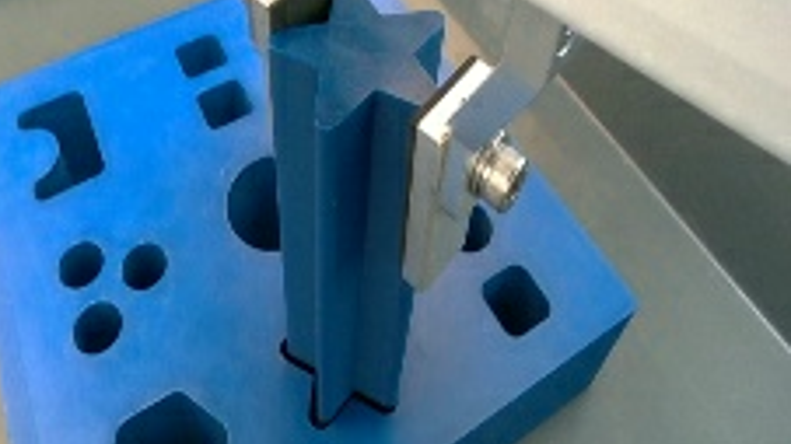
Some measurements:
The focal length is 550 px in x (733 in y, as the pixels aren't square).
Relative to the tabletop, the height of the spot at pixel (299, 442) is 0.05 m.
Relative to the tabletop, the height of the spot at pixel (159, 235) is 0.05 m.
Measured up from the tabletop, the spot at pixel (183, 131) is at 0.05 m.
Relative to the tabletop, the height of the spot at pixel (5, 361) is 0.05 m.
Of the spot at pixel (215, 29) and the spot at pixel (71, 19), the spot at pixel (71, 19) is lower.
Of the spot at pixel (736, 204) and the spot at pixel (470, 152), the spot at pixel (470, 152) is higher.
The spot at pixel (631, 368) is 0.00 m above the tabletop.
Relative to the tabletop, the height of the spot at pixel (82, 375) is 0.05 m.
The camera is 0.23 m above the tabletop.
